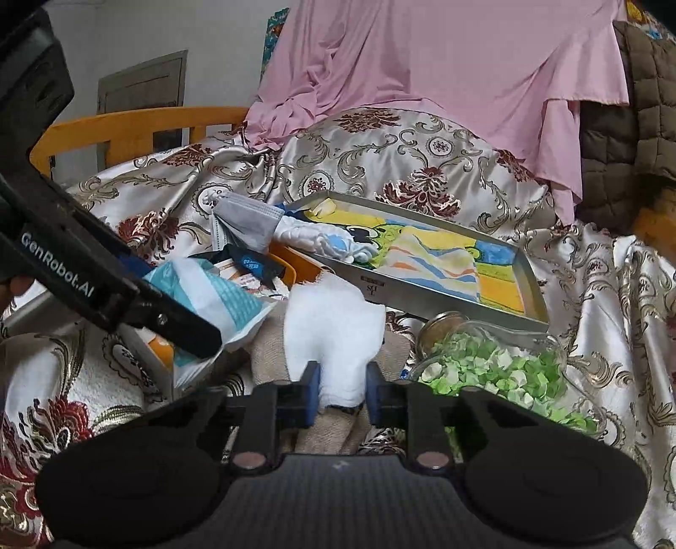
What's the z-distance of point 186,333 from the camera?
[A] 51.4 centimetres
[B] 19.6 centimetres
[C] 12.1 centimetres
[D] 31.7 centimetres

C

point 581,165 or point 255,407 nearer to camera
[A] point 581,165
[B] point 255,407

B

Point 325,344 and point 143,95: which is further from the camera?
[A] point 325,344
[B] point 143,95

B

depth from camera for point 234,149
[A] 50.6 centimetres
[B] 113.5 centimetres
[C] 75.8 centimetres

A

